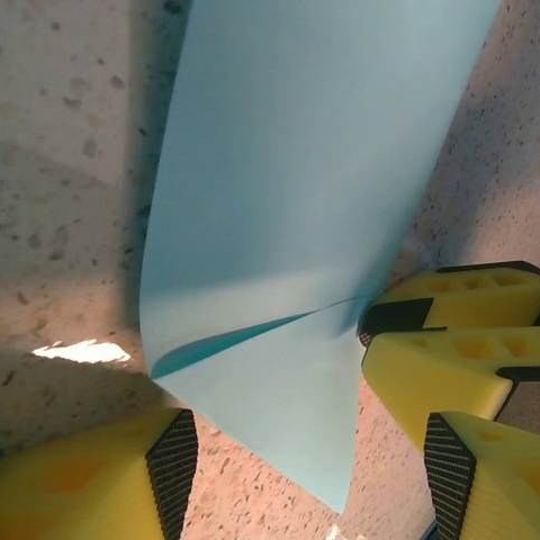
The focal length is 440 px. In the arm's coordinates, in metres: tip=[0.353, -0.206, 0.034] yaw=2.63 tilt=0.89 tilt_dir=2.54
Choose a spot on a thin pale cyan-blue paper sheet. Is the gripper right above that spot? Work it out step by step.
Thin pale cyan-blue paper sheet: at (313, 106)
Going straight down, the gripper lands at: (237, 379)
Gap right in the picture ≈ 0.028 m
Gap up in the picture ≈ 0.059 m
Picture right, in the arm's axes = (cos(yaw), sin(yaw)) = (cos(2.63), sin(2.63)) = (-0.872, 0.490)
Picture up, in the arm's axes = (-sin(yaw), cos(yaw)) = (-0.490, -0.872)
Move = gap right * picture right + gap up * picture up = 0.028 * (-0.872, 0.490) + 0.059 * (-0.490, -0.872) = (-0.053, -0.038) m
New position = tip + move = (0.353, -0.206) + (-0.053, -0.038) = (0.300, -0.244) m
Distance to move = sqrt((-0.053)^2 + (-0.038)^2) = 0.065 m
Lined up (within 0.02 m)? 0.065 >= 0.02, so no
